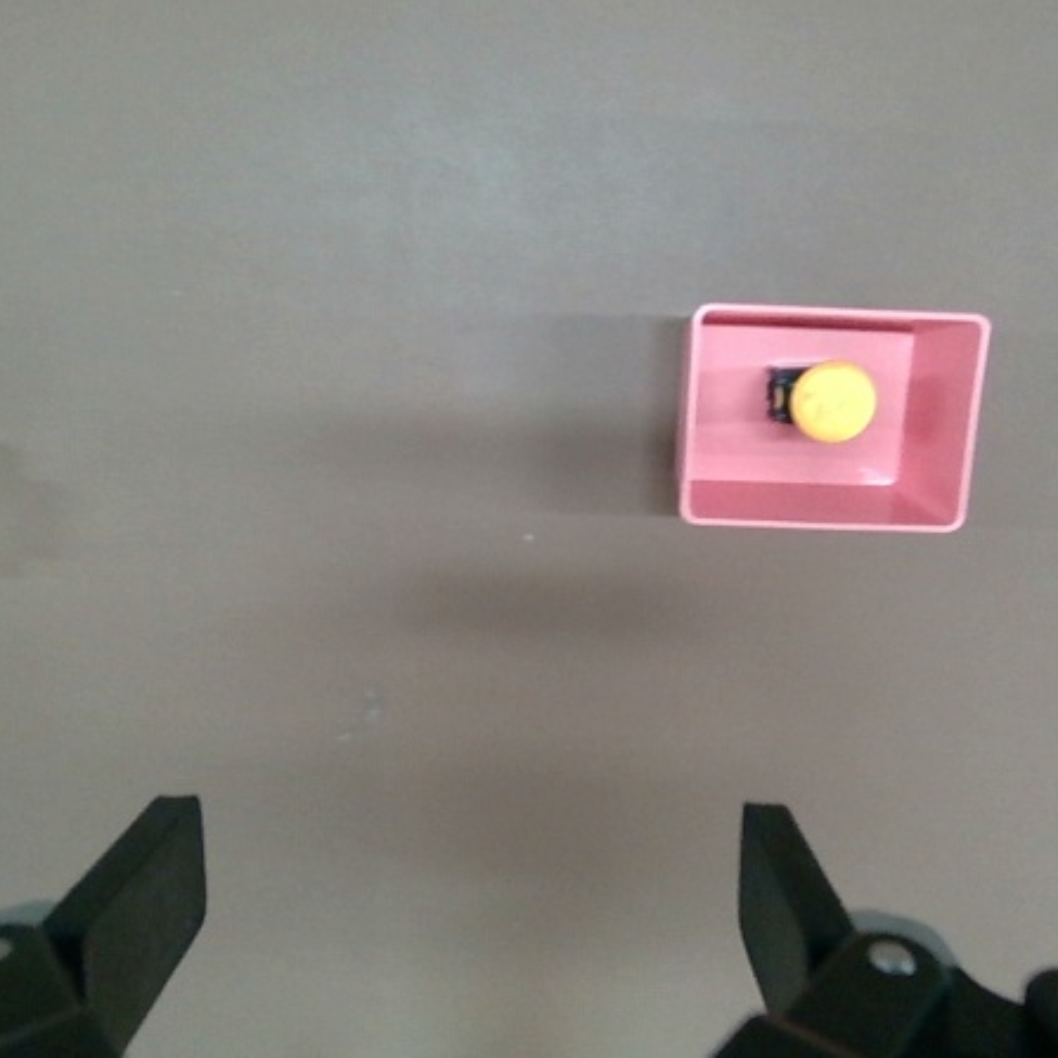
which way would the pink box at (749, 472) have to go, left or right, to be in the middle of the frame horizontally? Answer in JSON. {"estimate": "left"}
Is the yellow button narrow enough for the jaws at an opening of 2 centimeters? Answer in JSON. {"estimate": false}
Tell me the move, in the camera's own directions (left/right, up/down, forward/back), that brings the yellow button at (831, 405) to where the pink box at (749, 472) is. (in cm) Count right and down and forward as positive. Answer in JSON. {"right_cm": -1.8, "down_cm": 2.9, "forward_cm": 9.4}
